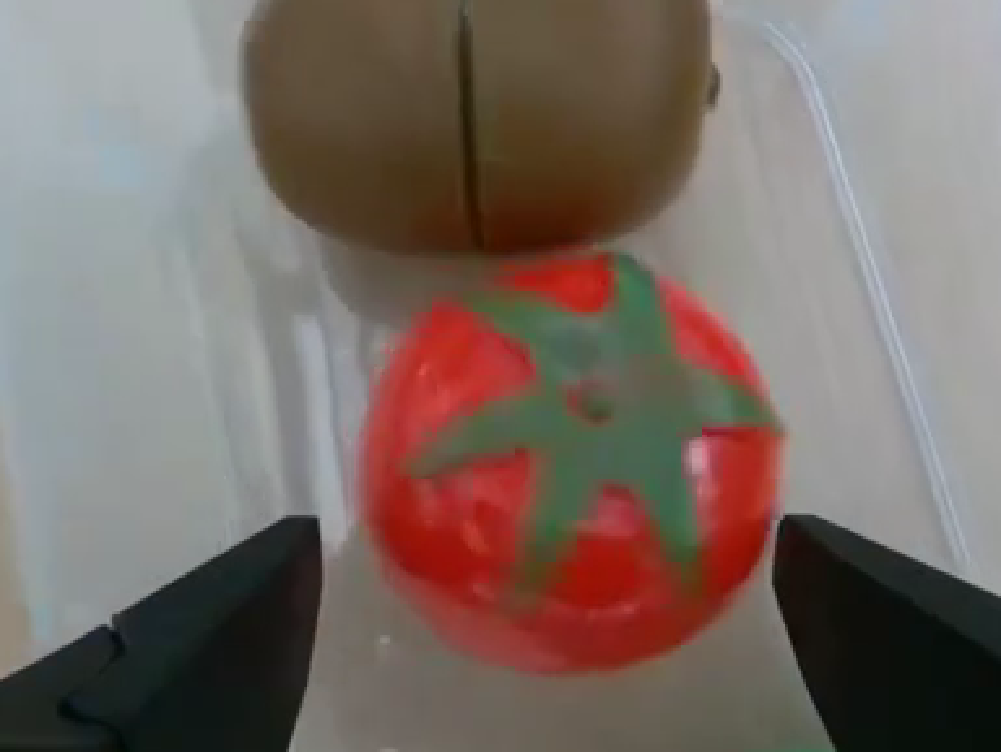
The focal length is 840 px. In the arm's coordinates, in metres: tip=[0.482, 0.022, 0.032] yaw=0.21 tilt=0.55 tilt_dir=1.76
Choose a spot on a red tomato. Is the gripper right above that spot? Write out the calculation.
Red tomato: at (565, 459)
Going straight down, the gripper lands at: (558, 561)
Gap right in the picture ≈ -0.002 m
Gap up in the picture ≈ 0.011 m
Picture right, in the arm's axes = (cos(yaw), sin(yaw)) = (cos(0.21), sin(0.21)) = (0.978, 0.208)
Picture up, in the arm's axes = (-sin(yaw), cos(yaw)) = (-0.208, 0.978)
Move = gap right * picture right + gap up * picture up = -0.002 * (0.978, 0.208) + 0.011 * (-0.208, 0.978) = (-0.004, 0.010) m
Goal = tip + move = (0.482, 0.022) + (-0.004, 0.010) = (0.478, 0.032) m
Length of the move = sqrt((-0.004)^2 + 0.010^2) = 0.011 m
Lined up (within 0.02 m)? 0.011 < 0.02, so yes
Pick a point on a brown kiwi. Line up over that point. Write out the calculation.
Brown kiwi: at (479, 81)
Going straight down, the gripper lands at: (558, 561)
Gap right in the picture ≈ -0.010 m
Gap up in the picture ≈ 0.056 m
Picture right, in the arm's axes = (cos(yaw), sin(yaw)) = (cos(0.21), sin(0.21)) = (0.978, 0.208)
Picture up, in the arm's axes = (-sin(yaw), cos(yaw)) = (-0.208, 0.978)
Move = gap right * picture right + gap up * picture up = -0.010 * (0.978, 0.208) + 0.056 * (-0.208, 0.978) = (-0.021, 0.053) m
Goal = tip + move = (0.482, 0.022) + (-0.021, 0.053) = (0.461, 0.075) m
Length of the move = sqrt((-0.021)^2 + 0.053^2) = 0.057 m
Lined up already (within 0.02 m)? 0.057 >= 0.02, so no
